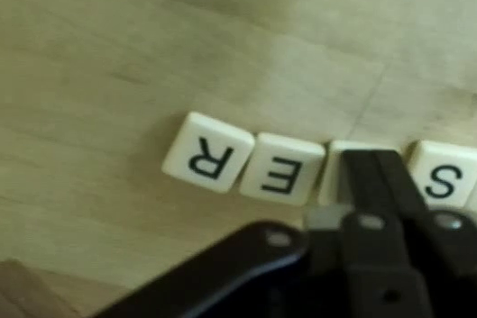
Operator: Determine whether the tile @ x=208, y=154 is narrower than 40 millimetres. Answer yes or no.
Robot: Yes.
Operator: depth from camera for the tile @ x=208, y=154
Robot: Around 16.7 centimetres.
